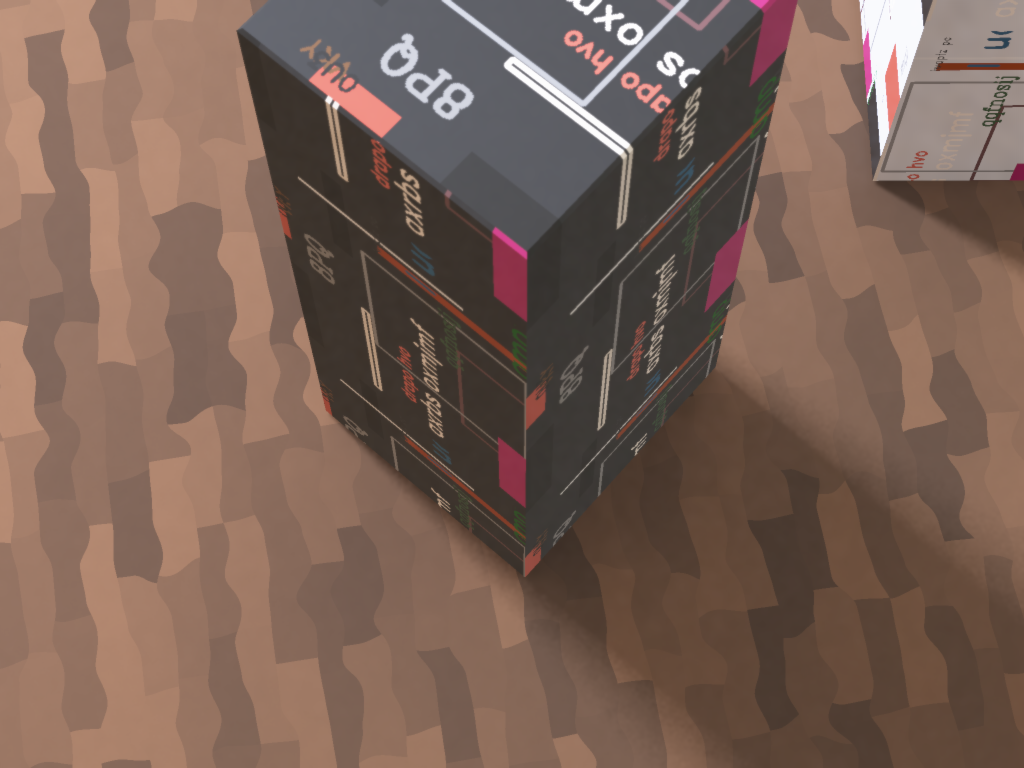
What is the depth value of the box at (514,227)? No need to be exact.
36 cm.
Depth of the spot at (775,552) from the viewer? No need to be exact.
54 cm, roughly.
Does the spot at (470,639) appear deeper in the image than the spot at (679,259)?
Yes
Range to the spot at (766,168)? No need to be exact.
Estimated at 58 cm.
